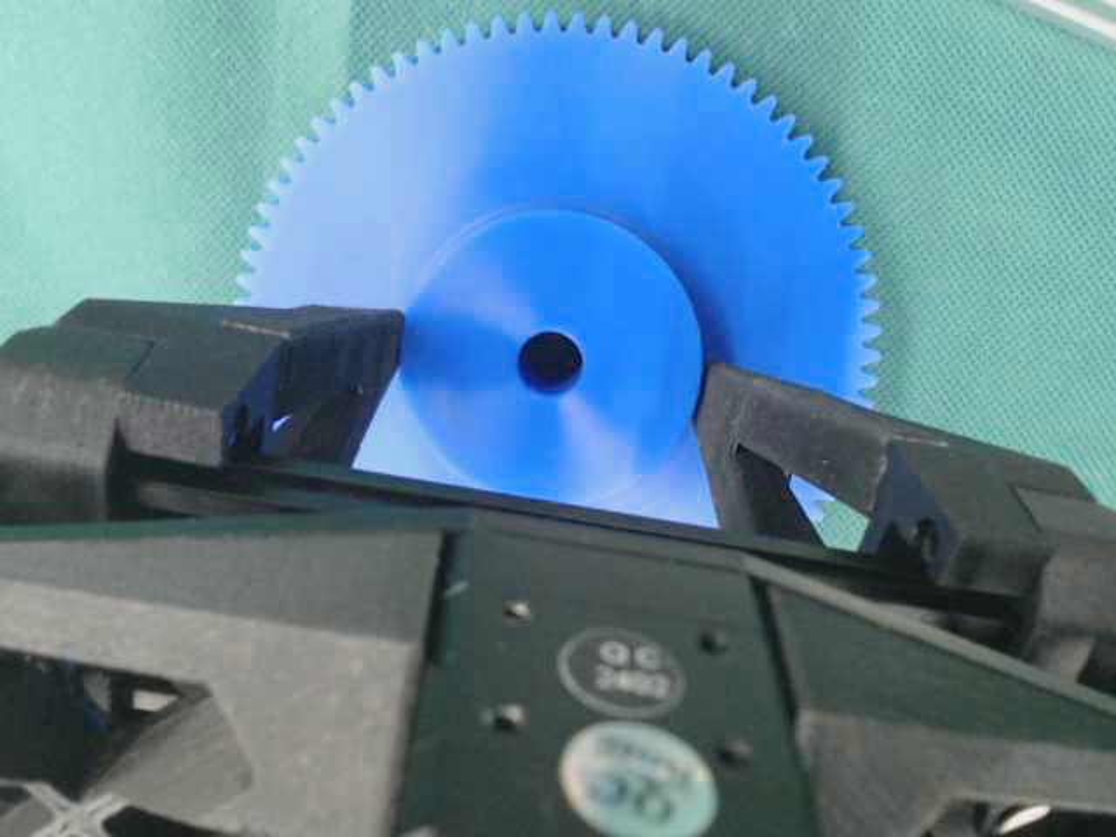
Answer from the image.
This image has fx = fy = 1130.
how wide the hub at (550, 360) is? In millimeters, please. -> 11 mm
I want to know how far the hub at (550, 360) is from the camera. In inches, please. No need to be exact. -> 8 in
